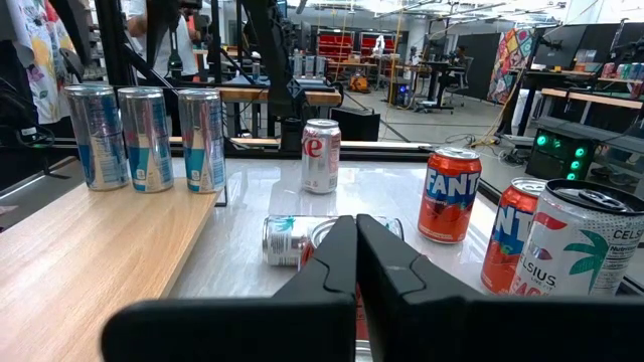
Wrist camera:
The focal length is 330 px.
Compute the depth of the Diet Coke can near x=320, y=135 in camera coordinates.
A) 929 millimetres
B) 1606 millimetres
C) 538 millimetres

C) 538 millimetres

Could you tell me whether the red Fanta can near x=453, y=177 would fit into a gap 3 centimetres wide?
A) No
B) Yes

A) No

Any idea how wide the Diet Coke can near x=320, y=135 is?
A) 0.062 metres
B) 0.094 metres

A) 0.062 metres

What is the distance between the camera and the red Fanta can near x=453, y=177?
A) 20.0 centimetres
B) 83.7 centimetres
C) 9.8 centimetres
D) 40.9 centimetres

D) 40.9 centimetres

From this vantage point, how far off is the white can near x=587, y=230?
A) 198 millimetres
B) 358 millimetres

A) 198 millimetres

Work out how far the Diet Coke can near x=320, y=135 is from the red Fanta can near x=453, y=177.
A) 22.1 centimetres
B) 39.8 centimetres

A) 22.1 centimetres

